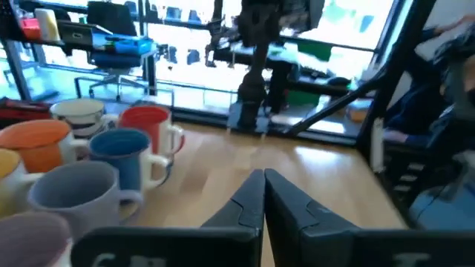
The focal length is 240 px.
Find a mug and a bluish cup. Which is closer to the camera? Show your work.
Mug: at (76, 193), depth ≈ 30.7 cm
Bluish cup: at (119, 147), depth ≈ 38.3 cm
Comparison: 30.7 < 38.3
Closer to the camera: mug
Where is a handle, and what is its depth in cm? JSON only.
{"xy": [129, 195], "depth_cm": 29.5}
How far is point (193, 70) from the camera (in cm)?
318.2
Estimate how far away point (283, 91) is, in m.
1.194
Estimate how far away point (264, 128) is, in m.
0.741
